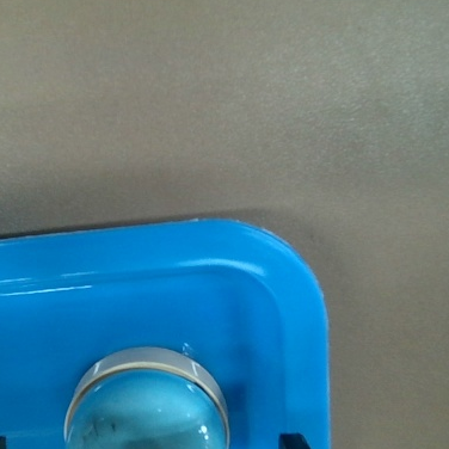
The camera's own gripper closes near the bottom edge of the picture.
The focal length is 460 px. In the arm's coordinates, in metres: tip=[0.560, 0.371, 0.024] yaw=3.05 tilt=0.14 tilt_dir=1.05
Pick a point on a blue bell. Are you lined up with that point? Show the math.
Blue bell: pixel (145, 435)
Going straight down, the gripper lands at: (143, 443)
Offset right in the picture ≈ 0.002 m
Offset up in the picture ≈ 0.010 m
Picture right, in the arm's axes = (cos(yaw), sin(yaw)) = (cos(3.05), sin(3.05)) = (-0.996, 0.091)
Picture up, in the arm's axes = (-sin(yaw), cos(yaw)) = (-0.091, -0.996)
Move = offset right · picture right + offset up · picture up = 0.002 · (-0.996, 0.091) + 0.010 · (-0.091, -0.996) = (-0.003, -0.010) m
Goal = tip + move = (0.560, 0.371) + (-0.003, -0.010) = (0.557, 0.361) m
Length of the move = √((-0.003)² + (-0.010)²) = 0.010 m
Lined up (within 0.02 m)? 0.010 < 0.02, so yes
